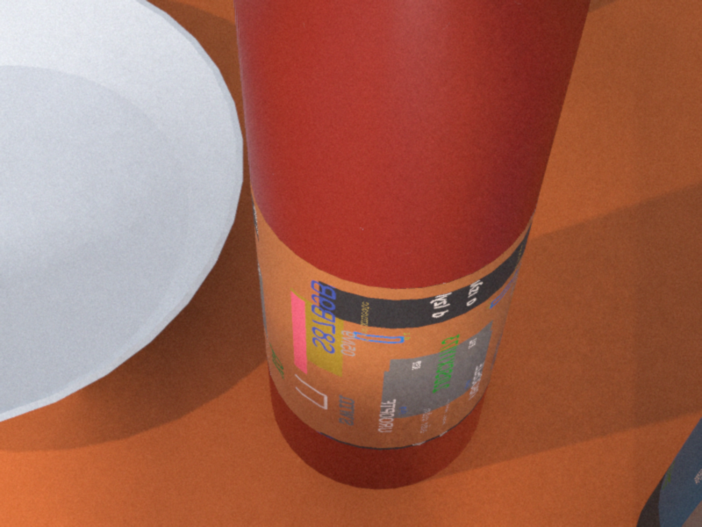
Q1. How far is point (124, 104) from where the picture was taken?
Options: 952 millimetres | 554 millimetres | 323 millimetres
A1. 554 millimetres

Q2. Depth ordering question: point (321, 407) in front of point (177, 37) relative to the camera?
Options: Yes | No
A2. Yes

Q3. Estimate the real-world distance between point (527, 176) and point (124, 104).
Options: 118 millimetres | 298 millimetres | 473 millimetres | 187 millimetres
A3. 298 millimetres

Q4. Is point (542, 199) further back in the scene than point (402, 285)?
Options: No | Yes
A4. Yes

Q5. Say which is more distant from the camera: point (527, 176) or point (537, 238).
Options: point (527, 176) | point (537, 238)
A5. point (537, 238)

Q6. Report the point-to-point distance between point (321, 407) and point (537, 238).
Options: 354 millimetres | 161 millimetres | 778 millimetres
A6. 161 millimetres

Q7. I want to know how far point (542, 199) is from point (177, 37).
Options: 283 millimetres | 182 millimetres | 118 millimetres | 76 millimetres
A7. 182 millimetres

